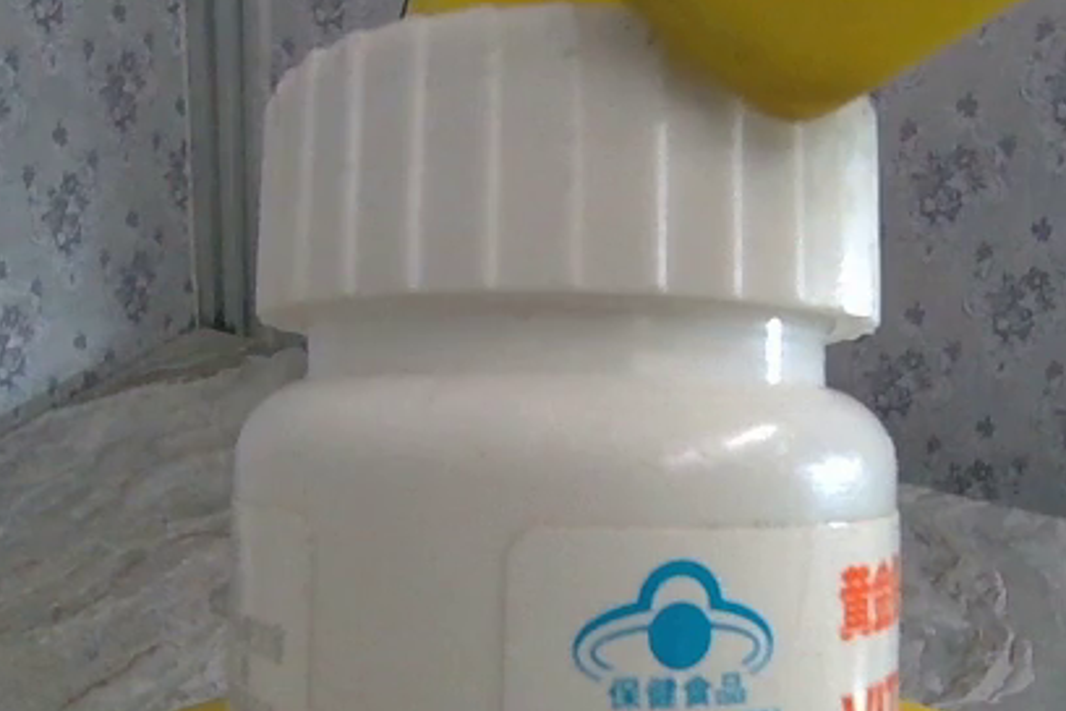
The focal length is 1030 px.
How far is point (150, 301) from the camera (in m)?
0.70
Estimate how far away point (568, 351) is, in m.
0.05
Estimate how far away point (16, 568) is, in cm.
45.4
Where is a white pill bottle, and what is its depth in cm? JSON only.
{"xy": [565, 691], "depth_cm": 4.9}
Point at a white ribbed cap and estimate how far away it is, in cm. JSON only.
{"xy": [479, 150], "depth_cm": 5.2}
